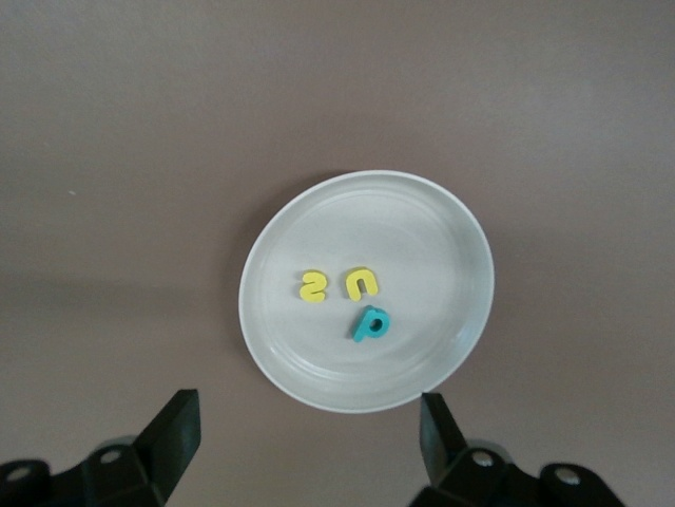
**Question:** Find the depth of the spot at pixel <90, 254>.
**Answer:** 292 mm.

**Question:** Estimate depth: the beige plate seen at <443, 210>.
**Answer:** 307 mm.

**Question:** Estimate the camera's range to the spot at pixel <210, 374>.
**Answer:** 335 mm.

